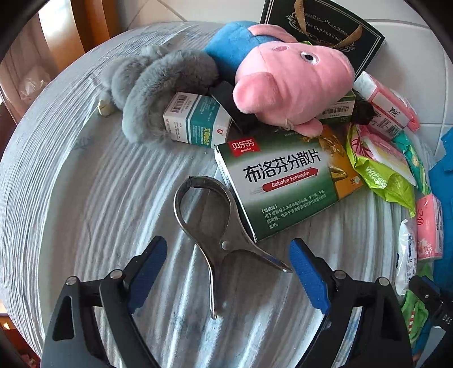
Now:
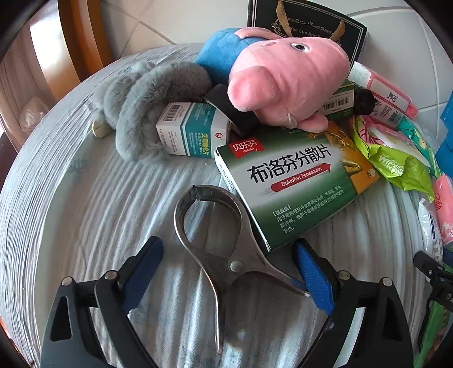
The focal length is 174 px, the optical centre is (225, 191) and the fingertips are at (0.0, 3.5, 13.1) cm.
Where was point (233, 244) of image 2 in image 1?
[223, 226]
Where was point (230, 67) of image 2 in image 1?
[238, 63]
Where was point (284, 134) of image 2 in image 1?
[280, 137]
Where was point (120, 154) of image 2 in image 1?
[126, 136]
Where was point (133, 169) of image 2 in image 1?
[138, 151]
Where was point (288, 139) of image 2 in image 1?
[283, 142]
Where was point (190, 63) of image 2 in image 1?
[201, 54]
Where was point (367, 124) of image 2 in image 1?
[362, 134]
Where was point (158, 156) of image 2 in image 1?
[163, 141]
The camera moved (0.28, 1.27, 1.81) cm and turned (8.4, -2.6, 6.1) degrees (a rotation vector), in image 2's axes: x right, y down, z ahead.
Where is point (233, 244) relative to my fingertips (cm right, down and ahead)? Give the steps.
In image 1: (223, 226)
Lens distortion: too large to triangulate
Estimated depth ≈ 11.3 cm
Right of the camera ≈ 0.5 cm
Down from the camera ≈ 3.6 cm
From the fingertips = (right, down, depth) - fingertips = (0.5, 3.6, 11.3) - (0.0, 3.5, 13.1) = (0.5, 0.1, -1.8) cm
Between the fingers? yes
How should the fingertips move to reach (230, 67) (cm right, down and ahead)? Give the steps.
In image 1: (238, 63)
Lens distortion: noticeable, but triangulation still works here
Corrected for the turn = (238, 63) rotated by (-8.4, 2.6, -6.1) degrees = (233, 97)
Parallax in y = 97 - 67 = 30 px
Pixels from centre = 97 - 191 = -94 px
Depth = (focal length * move down - pixels from centre * move ahead) / parallax = (174 * 1.27 - (-94) * 1.81) / 30 = (220.98 - (-170.14)) / 30 = 391.12 / 30 = 13.0 cm
Right of the camera ≈ 0.4 cm
Down from the camera ≈ -11.3 cm
From the fingertips = (right, down, depth) - fingertips = (0.4, -11.3, 13.0) - (0.0, 3.5, 13.1) = (0.4, -14.8, -0.1) cm
Between the fingers? no
